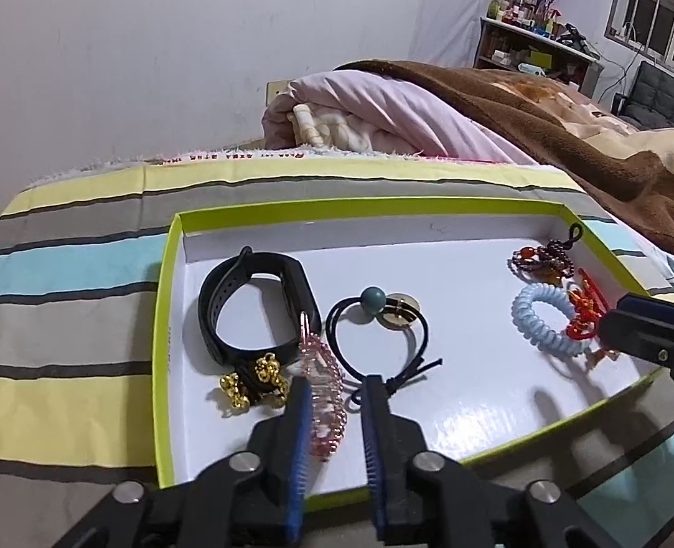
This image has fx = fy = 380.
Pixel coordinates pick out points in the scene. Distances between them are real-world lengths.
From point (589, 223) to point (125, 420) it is 39.1 cm.
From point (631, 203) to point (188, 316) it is 68.2 cm.
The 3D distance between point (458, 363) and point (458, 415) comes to 2.9 cm.
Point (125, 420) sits 13.5 cm from the camera.
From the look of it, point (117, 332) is 16.8 cm from the camera.
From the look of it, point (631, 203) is 50.7 cm from the camera.
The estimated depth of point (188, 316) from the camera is 17.9 cm.
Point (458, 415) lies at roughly 15.7 cm from the camera.
